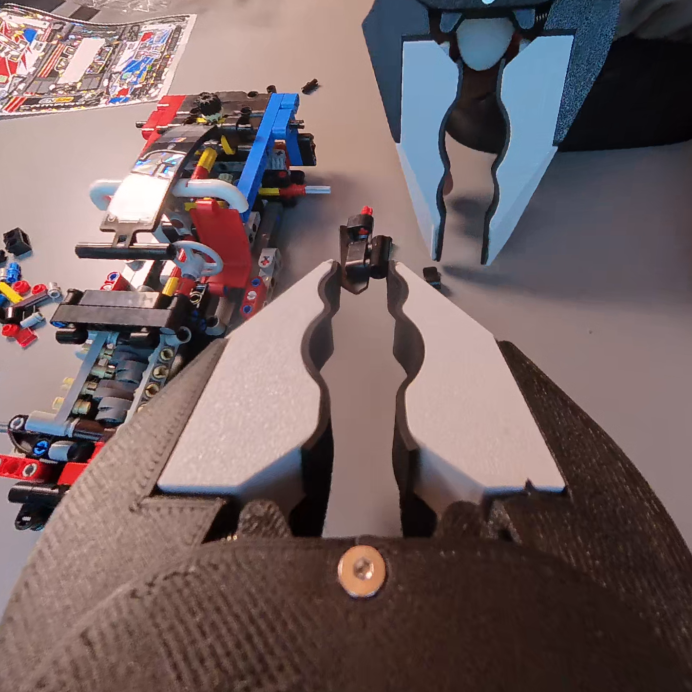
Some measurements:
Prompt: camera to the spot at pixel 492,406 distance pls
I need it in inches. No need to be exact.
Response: Roughly 3 in.

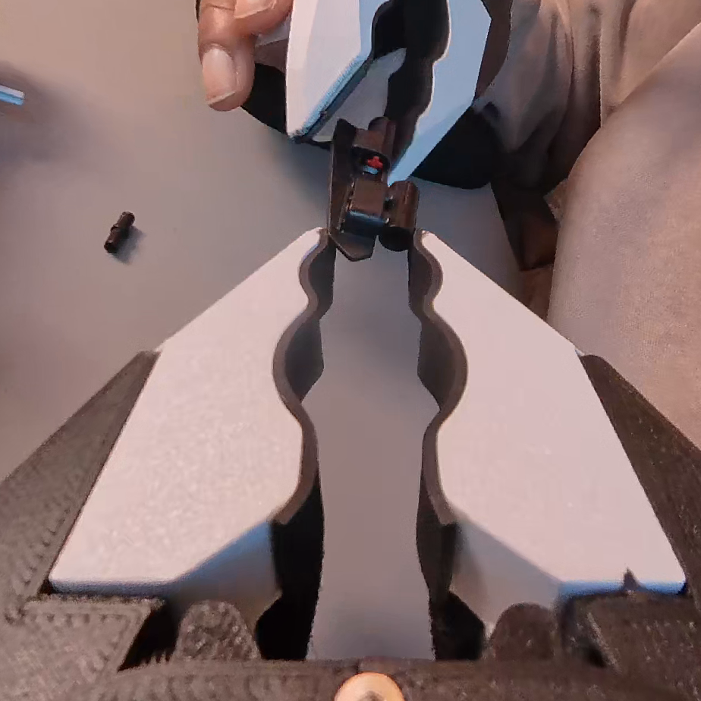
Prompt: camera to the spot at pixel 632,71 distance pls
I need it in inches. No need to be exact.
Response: Roughly 14 in.

